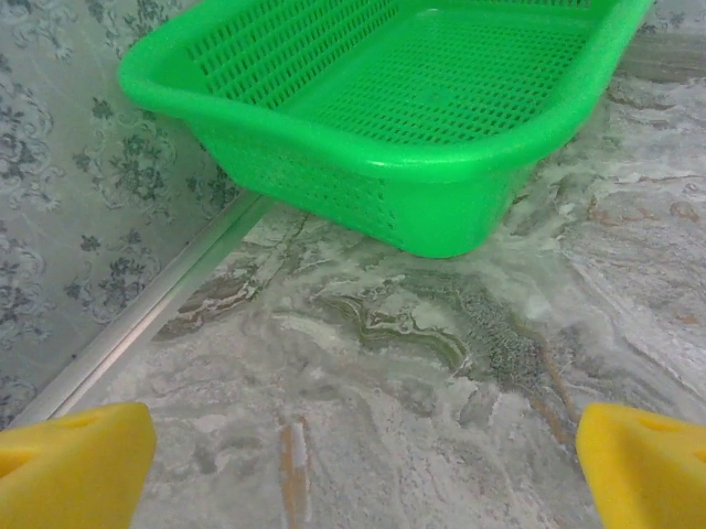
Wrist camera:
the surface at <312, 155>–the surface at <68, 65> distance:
17.1 centimetres
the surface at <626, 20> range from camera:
18.6 centimetres
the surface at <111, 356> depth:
24.5 centimetres
